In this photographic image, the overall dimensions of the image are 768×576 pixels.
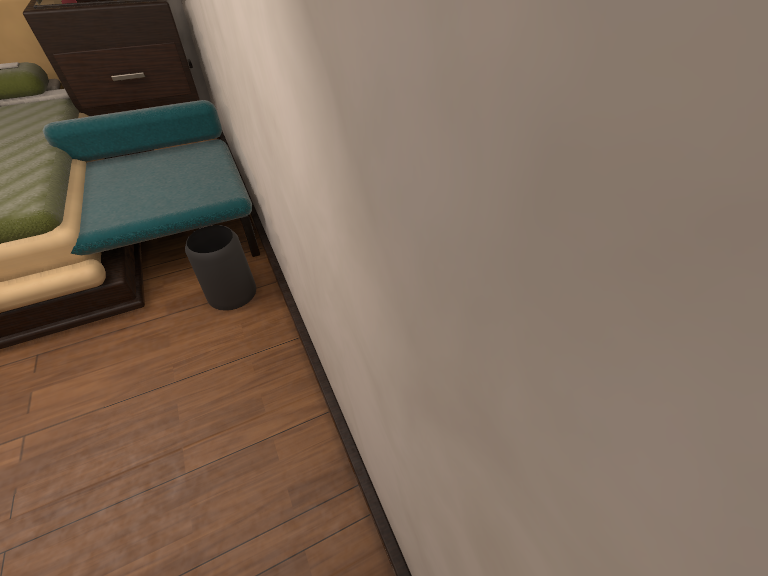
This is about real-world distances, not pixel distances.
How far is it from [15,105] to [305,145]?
3.563 m

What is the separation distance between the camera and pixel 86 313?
2312 millimetres

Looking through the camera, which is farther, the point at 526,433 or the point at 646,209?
the point at 526,433

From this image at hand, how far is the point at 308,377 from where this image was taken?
2.106 meters

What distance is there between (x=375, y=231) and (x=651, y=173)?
1.467 feet

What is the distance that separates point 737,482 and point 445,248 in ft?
0.957

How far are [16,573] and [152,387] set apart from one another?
32.78 inches

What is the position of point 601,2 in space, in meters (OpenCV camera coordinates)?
(0.112, -0.147, 0.195)

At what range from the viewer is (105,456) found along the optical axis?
1.800 m

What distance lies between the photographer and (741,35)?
0.151 metres

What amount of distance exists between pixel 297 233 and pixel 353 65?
37.61 inches

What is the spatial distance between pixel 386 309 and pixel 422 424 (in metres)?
0.229

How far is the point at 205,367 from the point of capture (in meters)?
2.138

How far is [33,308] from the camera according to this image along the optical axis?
2.149 m

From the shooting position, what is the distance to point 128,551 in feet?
5.078

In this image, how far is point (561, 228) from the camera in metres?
0.265

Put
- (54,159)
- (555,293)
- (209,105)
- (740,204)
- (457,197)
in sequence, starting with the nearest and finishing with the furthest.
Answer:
(740,204)
(555,293)
(457,197)
(54,159)
(209,105)

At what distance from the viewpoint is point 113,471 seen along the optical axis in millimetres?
1755

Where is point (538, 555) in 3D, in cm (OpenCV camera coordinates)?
(18.3, 31.7, 44.9)

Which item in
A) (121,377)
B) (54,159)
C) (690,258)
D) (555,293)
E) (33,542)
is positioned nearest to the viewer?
(690,258)

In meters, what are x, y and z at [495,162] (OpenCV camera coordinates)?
(0.090, -0.101, 0.305)

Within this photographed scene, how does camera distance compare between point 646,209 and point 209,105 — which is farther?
point 209,105
